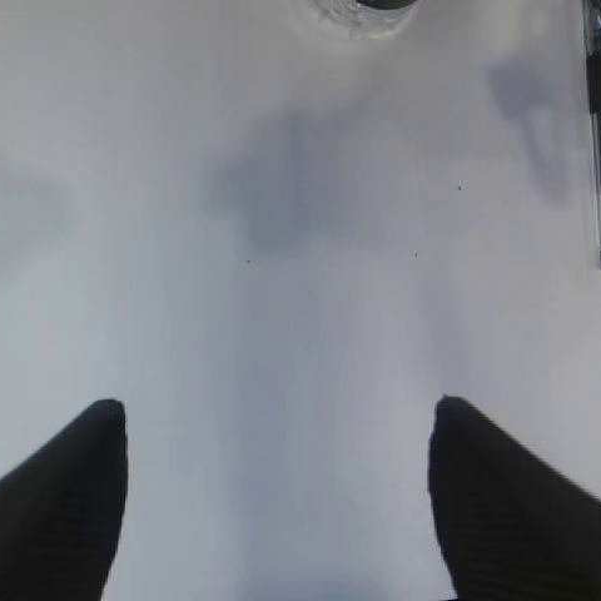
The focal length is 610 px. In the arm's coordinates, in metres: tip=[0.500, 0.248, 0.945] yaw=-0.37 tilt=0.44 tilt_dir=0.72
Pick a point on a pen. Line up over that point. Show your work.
Pen: at (597, 24)
Going straight down, the gripper lands at: (197, 354)
Gap right in the picture: about 0.205 m
Gap up in the picture: about 0.169 m
Picture right, in the arm's axes = (cos(yaw), sin(yaw)) = (cos(-0.37), sin(-0.37)) = (0.932, -0.362)
Picture up, in the arm's axes = (-sin(yaw), cos(yaw)) = (0.362, 0.932)
Move = gap right * picture right + gap up * picture up = 0.205 * (0.932, -0.362) + 0.169 * (0.362, 0.932) = (0.252, 0.083) m
New position = tip + move = (0.500, 0.248) + (0.252, 0.083) = (0.752, 0.331) m
Length of the move = sqrt(0.252^2 + 0.083^2) = 0.265 m
Already lined up (within 0.02 m)? 0.265 >= 0.02, so no
